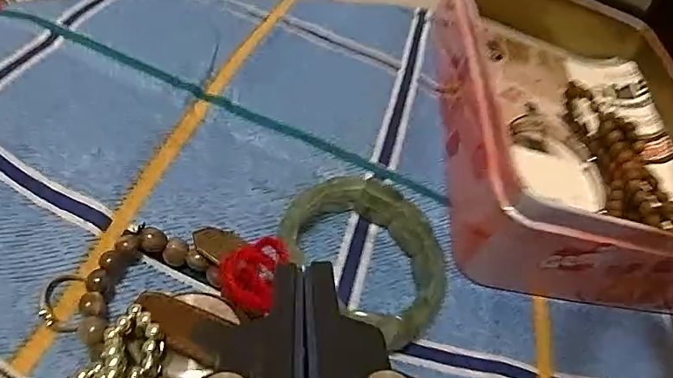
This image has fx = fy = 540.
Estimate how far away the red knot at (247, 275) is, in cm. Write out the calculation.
Real size ~ 2.3 cm
Opposite edges: (234, 310), (263, 237)
Apparent size = sqrt((263 - 234)**2 + (310 - 237)**2) = 79 px
Depth = focal length * real size / apparent size = 540 * 2.3 / 79 = 15.7 cm
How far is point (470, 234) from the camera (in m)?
0.184
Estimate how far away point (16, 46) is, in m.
0.207
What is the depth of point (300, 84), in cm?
24.2
